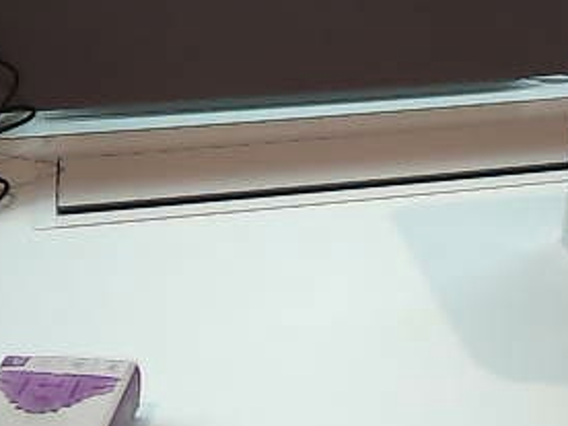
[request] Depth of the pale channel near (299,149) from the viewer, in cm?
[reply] 64.6 centimetres
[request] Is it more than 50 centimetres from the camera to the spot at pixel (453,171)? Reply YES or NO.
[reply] YES
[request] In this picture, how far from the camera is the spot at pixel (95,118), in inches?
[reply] 26.2 inches
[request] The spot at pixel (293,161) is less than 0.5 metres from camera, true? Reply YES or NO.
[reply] NO
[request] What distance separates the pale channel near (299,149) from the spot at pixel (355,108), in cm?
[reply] 7.5 centimetres
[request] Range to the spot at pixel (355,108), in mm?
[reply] 698 millimetres
